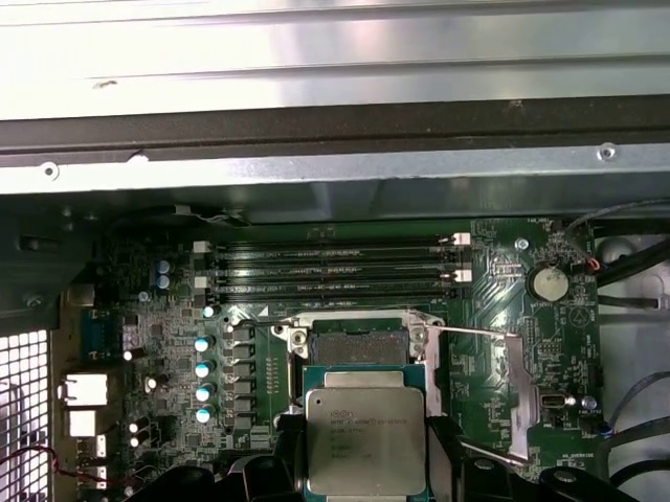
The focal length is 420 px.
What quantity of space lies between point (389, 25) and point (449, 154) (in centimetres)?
21.8

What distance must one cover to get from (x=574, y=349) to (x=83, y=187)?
25.9 cm

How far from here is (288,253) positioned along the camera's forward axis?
0.817 feet

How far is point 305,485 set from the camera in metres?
0.134

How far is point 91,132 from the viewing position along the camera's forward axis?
10.2 centimetres

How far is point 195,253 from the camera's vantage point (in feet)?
0.783

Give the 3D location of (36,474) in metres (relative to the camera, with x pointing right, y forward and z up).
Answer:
(-0.150, 0.206, -0.110)

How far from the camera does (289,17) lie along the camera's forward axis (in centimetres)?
27.8

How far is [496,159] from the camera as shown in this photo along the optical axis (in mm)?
100

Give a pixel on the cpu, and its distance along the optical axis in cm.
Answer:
(365, 440), 13.4 cm

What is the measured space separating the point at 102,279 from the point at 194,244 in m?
0.065

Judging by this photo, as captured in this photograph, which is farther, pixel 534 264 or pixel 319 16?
pixel 319 16

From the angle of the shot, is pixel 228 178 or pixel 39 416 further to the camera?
pixel 39 416

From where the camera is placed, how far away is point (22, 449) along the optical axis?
0.197 metres

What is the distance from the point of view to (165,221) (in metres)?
0.235

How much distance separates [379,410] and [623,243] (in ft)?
0.713

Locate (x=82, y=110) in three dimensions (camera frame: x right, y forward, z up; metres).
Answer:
(-0.173, 0.280, 0.100)

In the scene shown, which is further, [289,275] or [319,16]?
[319,16]
